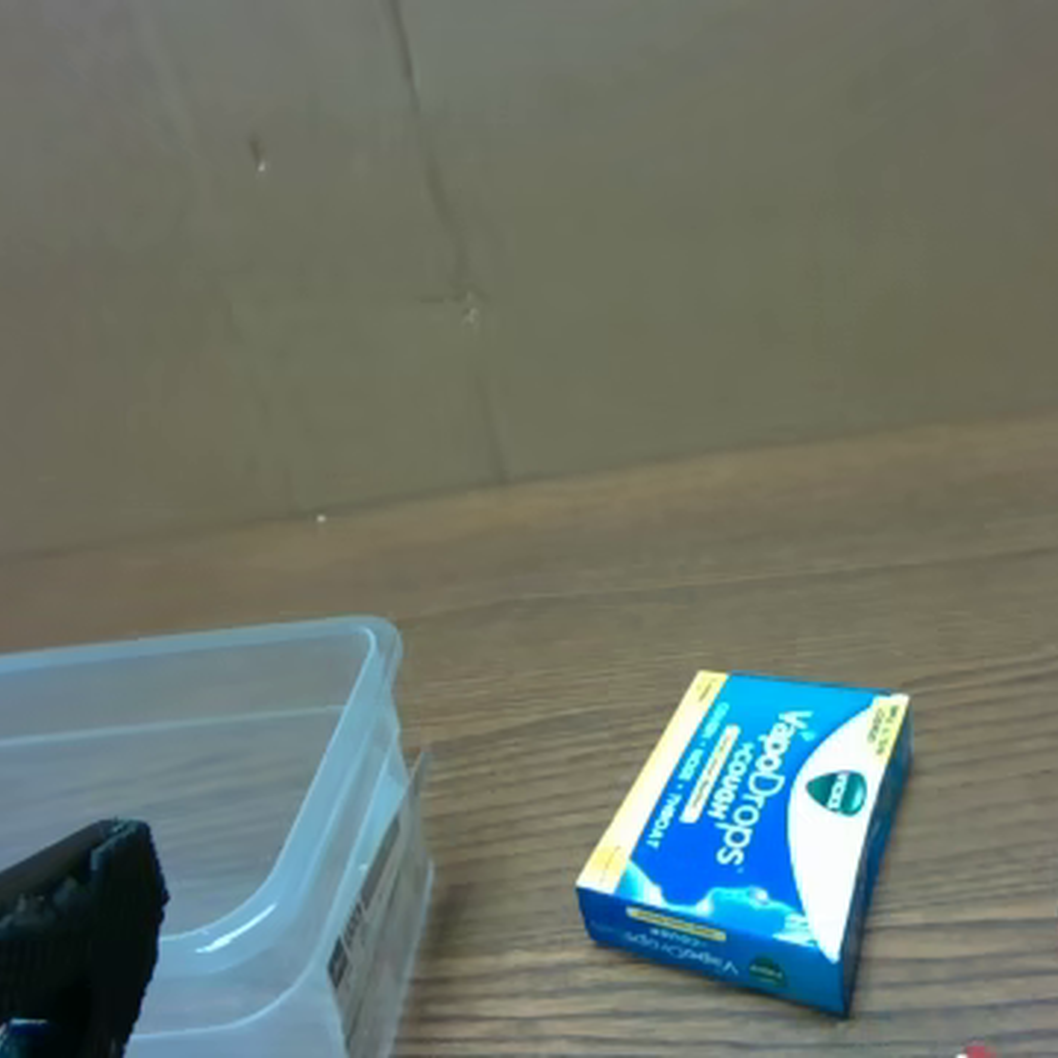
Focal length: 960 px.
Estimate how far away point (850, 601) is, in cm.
45.3
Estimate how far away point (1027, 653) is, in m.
0.40
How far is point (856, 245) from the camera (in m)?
0.56
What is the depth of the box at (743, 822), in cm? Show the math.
True size ~ 8.0 cm
Opposite edges: (630, 795), (876, 855)
Apparent size = sqrt((876 - 630)**2 + (855 - 795)**2) = 253 px
Depth = focal length * true size / apparent size = 960 * 8.0 / 253 = 30.4 cm
